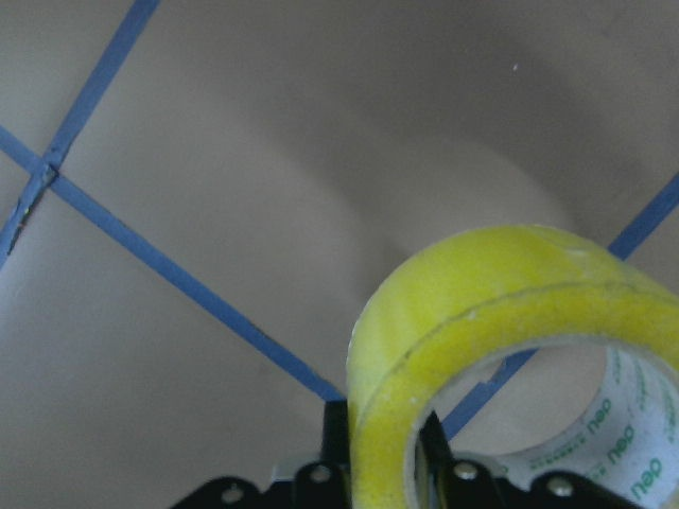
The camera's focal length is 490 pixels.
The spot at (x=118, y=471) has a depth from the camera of 27.5 cm.
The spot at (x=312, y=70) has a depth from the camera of 21.9 cm.
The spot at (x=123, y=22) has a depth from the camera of 22.4 cm.
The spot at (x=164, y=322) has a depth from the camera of 25.3 cm.
